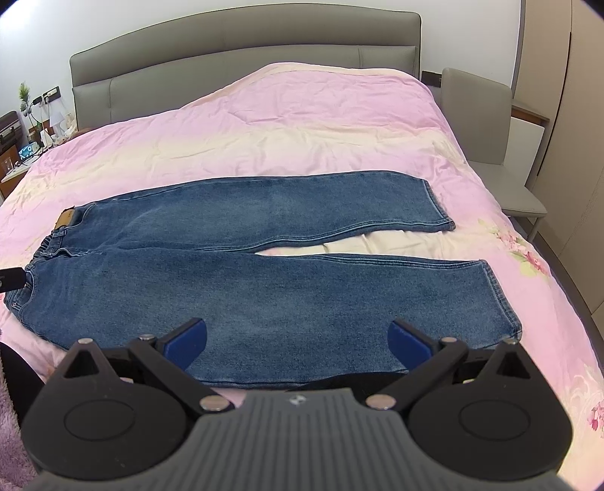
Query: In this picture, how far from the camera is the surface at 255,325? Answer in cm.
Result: 35.2
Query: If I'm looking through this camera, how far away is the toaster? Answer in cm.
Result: toaster not visible
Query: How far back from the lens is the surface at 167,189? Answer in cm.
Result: 59.1
